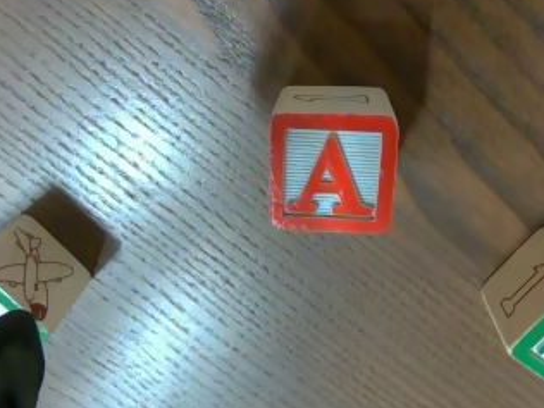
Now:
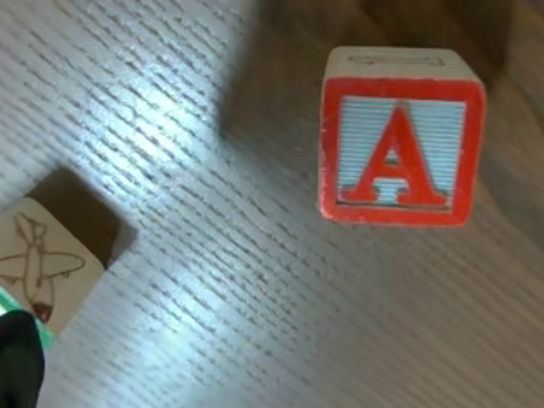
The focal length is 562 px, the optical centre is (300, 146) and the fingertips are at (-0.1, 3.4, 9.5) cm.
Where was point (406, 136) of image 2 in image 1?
[337, 159]
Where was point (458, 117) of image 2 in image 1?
[378, 145]
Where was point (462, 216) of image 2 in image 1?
[384, 224]
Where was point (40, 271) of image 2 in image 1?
[36, 277]
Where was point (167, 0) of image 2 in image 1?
[146, 48]
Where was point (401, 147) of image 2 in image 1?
[334, 168]
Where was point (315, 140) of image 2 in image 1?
[267, 163]
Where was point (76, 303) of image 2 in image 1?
[65, 308]
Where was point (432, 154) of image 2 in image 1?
[359, 174]
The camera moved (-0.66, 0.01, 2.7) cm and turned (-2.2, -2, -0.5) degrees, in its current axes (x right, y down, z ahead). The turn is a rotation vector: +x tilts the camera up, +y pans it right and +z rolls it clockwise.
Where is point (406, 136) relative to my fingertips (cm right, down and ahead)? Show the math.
Match in image 1: (337, 159)
Lens distortion: small
With the camera's turn undone = (337, 159) rotated by (2.2, 2, 0.5) degrees = (357, 138)
Shift in x = 357 - 406 = -49 px
Pixels from centre = 357 - 300 = 57 px
Depth = (focal length * move right - pixels from centre * move ahead) / shift = (562 * (-0.66) - 57 * 2.7) / (-49) = (-370.92 - 153.9) / (-49) = -524.82 / (-49) = 10.7 cm
Right of the camera = (x - centre x) * depth / focal length = (406 - 300) * 10.7 / 562 = 2.0 cm
Down from the camera = (y - centre y) * depth / focal length = (136 - 146) * 10.7 / 562 = -0.2 cm
From the fingertips = (right, down, depth) - fingertips = (2.0, -0.2, 10.7) - (-0.1, 3.4, 9.5) = (2.1, -3.6, 1.2) cm
If I closed now, would that point be between the fingertips? no
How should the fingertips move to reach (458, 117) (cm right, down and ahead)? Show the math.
Match in image 1: (378, 145)
Lens distortion: small
With the camera's turn undone = (378, 145) rotated by (2.2, 2, 0.5) degrees = (398, 124)
Shift in x = 398 - 458 = -60 px
Pixels from centre = 398 - 300 = 98 px
Depth = (focal length * move right - pixels from centre * move ahead) / shift = (562 * (-0.66) - 98 * 2.7) / (-60) = (-370.92 - 264.6) / (-60) = -635.52 / (-60) = 10.6 cm
Right of the camera = (x - centre x) * depth / focal length = (458 - 300) * 10.6 / 562 = 3.0 cm
Down from the camera = (y - centre y) * depth / focal length = (117 - 146) * 10.6 / 562 = -0.5 cm
From the fingertips = (right, down, depth) - fingertips = (3.0, -0.5, 10.6) - (-0.1, 3.4, 9.5) = (3.1, -3.9, 1.1) cm
If I closed now, would that point be between the fingertips? no
